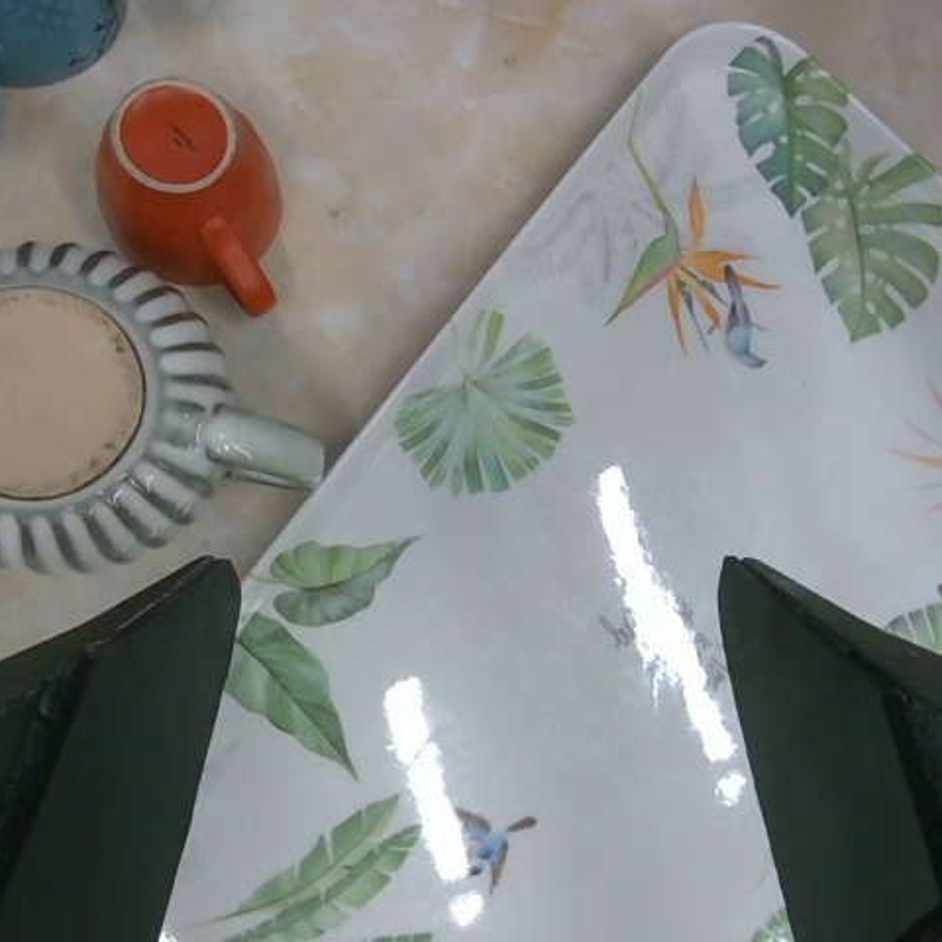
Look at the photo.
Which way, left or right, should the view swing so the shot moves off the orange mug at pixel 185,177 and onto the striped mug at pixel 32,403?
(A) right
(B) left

B

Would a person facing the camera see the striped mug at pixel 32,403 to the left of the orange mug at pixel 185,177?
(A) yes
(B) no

B

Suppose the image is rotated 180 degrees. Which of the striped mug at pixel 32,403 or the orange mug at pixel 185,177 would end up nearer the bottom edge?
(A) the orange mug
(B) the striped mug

A

